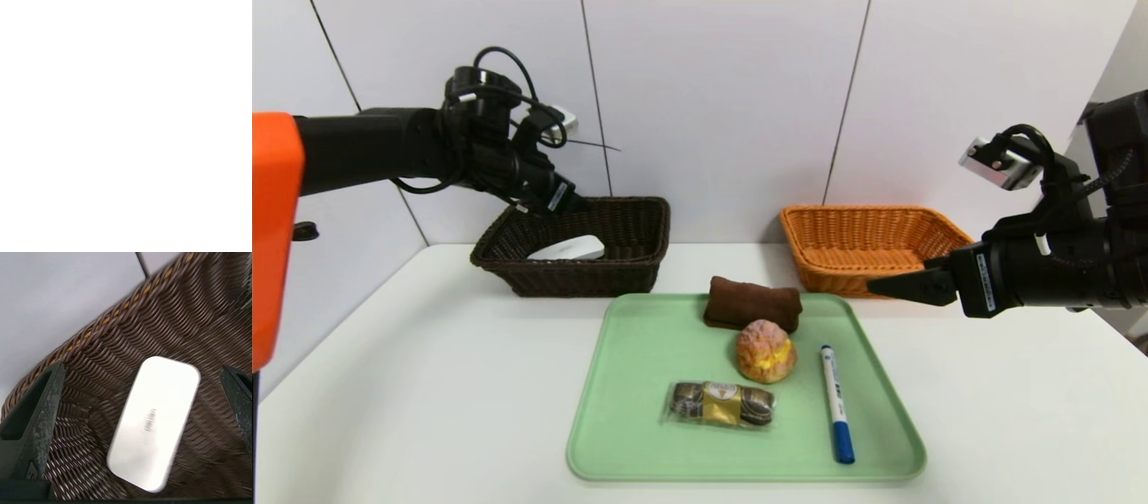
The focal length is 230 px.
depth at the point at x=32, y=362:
0.203 m.
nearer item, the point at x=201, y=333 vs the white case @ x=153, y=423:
The white case @ x=153, y=423.
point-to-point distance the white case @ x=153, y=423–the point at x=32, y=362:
0.127 m.
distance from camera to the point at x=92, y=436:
0.279 m.
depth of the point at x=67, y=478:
0.217 m.
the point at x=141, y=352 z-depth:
0.240 m.
